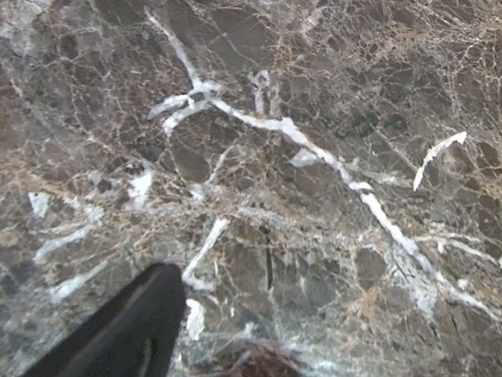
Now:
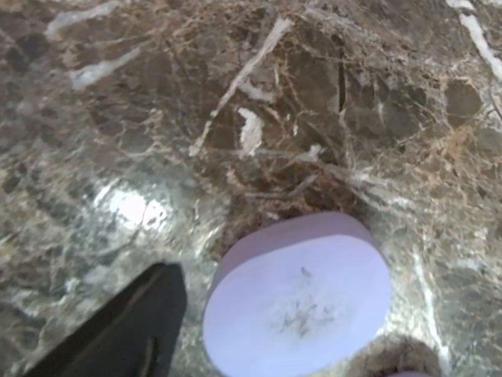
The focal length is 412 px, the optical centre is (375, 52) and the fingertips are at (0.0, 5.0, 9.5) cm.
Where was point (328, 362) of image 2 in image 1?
out of view
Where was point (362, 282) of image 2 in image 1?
out of view
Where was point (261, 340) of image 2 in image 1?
out of view
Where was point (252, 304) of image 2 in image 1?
out of view
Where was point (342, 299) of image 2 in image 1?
out of view
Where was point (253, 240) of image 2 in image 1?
out of view
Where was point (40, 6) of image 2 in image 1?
[31, 238]
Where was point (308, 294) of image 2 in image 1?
out of view
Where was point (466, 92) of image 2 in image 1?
[373, 257]
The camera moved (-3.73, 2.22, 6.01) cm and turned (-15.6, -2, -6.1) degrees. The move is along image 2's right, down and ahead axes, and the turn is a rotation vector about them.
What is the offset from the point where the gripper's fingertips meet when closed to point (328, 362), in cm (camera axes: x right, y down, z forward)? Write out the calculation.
Same point in image 1: out of view, so can't triangulate
Depth by eye ≈ 13.2 cm
Right of the camera ≈ -1.5 cm
Down from the camera ≈ 9.3 cm
From the fingertips = (right, down, depth) − fingertips = (-1.5, 9.3, 13.2) − (0.0, 5.0, 9.5) = (-1.5, 4.3, 3.7) cm
If I closed now, would that point be between the fingertips? no
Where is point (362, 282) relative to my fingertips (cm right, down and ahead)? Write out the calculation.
Same point in image 1: out of view, so can't triangulate
Depth by eye ≈ 13.2 cm
Right of the camera ≈ -0.4 cm
Down from the camera ≈ 6.9 cm
From the fingertips = (right, down, depth) − fingertips = (-0.4, 6.9, 13.2) − (0.0, 5.0, 9.5) = (-0.4, 1.9, 3.7) cm
If I closed now, would that point be between the fingertips? no
